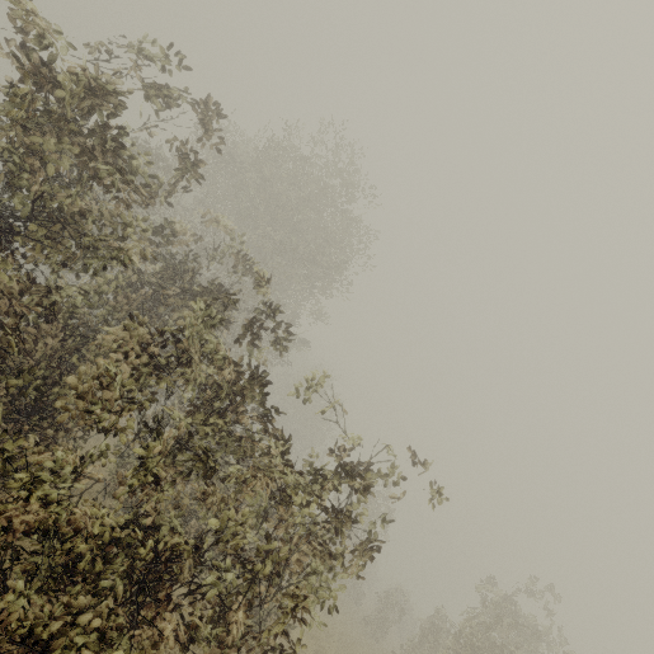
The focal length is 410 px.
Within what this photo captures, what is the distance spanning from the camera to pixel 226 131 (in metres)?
21.8

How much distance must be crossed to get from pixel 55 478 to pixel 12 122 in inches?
164

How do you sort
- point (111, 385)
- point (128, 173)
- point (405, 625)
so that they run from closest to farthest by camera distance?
point (111, 385) < point (128, 173) < point (405, 625)

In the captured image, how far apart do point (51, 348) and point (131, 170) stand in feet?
13.4

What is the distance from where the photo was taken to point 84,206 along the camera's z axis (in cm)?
610

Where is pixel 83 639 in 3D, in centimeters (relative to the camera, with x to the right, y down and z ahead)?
(-221, 286, 390)

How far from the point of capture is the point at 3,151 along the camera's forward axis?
5.88m

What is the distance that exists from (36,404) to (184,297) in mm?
3243

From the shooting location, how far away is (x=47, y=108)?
5.71m

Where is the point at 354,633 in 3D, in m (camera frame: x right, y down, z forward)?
(1.53, 16.08, 21.29)

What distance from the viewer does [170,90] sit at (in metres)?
6.33

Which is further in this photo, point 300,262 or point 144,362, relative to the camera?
point 300,262

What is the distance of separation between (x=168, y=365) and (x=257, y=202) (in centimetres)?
1489

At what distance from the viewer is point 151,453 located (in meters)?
4.57

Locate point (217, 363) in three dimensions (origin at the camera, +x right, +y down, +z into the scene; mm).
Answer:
(-1342, 458, 5193)

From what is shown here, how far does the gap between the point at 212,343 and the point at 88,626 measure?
298 cm

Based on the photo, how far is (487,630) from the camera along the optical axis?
14667mm

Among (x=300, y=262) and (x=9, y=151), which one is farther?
(x=300, y=262)

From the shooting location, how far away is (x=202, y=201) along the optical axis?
20.3 meters

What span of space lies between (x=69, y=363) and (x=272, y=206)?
46.1ft

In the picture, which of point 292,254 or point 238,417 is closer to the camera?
point 238,417

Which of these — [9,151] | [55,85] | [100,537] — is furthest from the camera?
[9,151]
